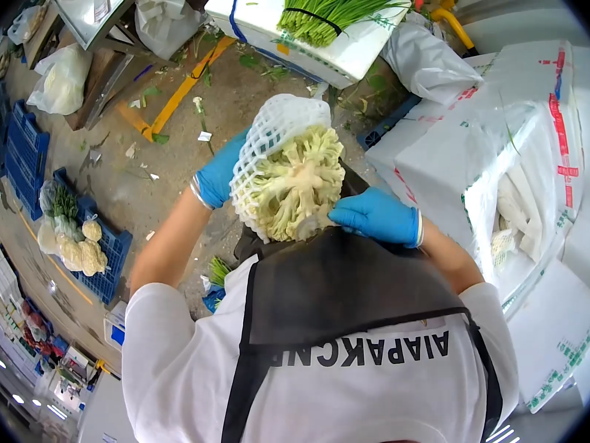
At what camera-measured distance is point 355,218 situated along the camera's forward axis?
0.29 meters

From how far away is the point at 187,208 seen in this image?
28.5 centimetres

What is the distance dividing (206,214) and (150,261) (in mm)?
113

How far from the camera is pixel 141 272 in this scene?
11.32 inches

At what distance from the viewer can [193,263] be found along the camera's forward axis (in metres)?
1.64

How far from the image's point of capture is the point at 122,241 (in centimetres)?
140.2

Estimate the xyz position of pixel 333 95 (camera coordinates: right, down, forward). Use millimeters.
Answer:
(229, -749, 1189)

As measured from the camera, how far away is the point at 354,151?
1322 mm

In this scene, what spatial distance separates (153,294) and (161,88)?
146.3cm

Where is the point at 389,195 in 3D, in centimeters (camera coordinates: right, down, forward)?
(12.8, -3.5, 29.1)

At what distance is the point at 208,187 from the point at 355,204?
0.20 m

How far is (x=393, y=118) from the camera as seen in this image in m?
1.12

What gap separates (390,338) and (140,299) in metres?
0.28

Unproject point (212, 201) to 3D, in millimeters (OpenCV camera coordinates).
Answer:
(-114, -27, 300)

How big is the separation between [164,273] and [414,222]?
36.0cm

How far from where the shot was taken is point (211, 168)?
284 mm

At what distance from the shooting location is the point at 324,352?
15.1 centimetres
